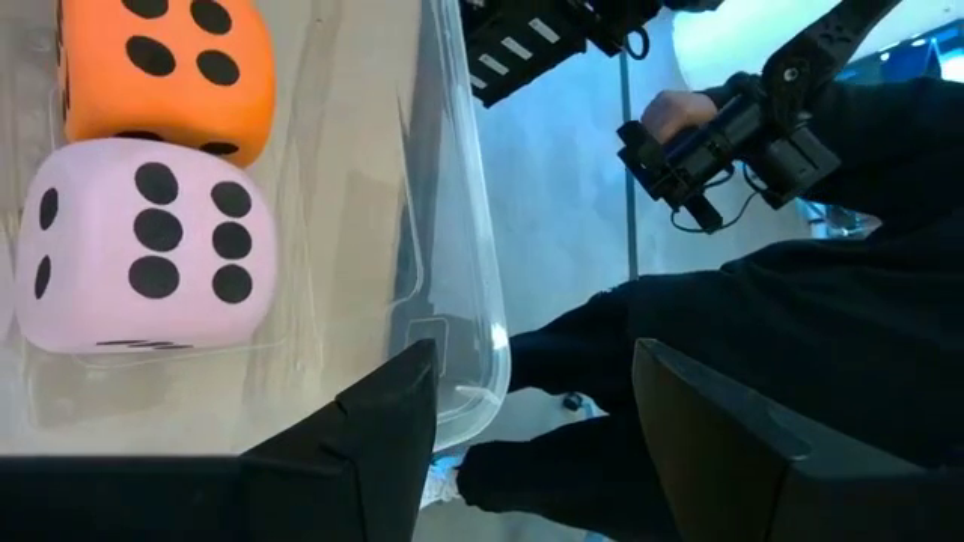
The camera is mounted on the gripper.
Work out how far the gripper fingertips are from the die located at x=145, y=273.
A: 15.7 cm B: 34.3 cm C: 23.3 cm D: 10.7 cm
A
